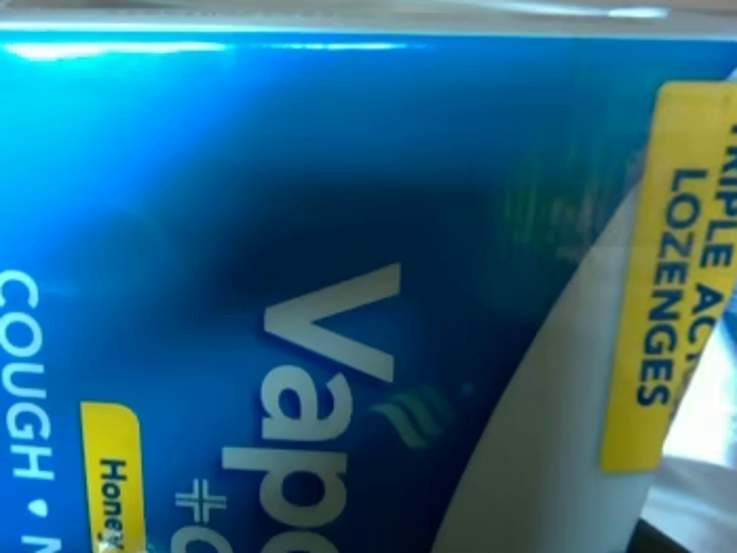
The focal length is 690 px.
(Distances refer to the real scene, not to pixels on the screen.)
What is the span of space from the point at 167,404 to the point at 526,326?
0.110 feet

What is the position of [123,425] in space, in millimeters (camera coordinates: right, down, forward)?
(-23, 14, 63)

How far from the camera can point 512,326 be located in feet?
0.21

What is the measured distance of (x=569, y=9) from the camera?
0.904 ft

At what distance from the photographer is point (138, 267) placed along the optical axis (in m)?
0.06

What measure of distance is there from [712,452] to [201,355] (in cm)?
26.6

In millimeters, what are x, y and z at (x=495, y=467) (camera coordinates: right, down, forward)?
(12, 18, 69)

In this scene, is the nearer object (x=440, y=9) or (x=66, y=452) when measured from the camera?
(x=66, y=452)

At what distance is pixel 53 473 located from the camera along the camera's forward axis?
6.4 cm

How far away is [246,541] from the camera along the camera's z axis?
6.9 centimetres

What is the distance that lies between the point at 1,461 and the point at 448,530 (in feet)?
0.15

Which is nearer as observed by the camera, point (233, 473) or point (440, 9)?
point (233, 473)

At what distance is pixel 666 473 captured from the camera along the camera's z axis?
28.1 cm

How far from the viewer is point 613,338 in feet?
0.21

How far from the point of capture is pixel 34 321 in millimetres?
59

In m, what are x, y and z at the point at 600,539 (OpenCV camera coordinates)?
(0.023, 0.026, 0.073)

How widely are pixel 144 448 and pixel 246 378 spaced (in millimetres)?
13

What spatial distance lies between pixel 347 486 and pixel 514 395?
18 mm

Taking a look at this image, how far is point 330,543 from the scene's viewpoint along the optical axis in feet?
0.23

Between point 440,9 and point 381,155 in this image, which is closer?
point 381,155
